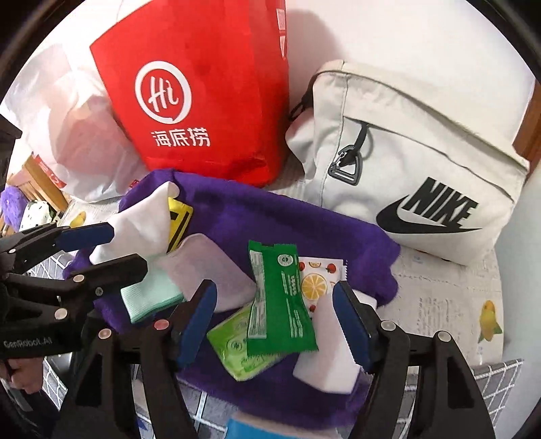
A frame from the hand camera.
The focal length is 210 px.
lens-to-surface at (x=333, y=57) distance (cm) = 20.6
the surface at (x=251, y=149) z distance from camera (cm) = 22.0
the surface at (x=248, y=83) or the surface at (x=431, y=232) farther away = surface at (x=431, y=232)
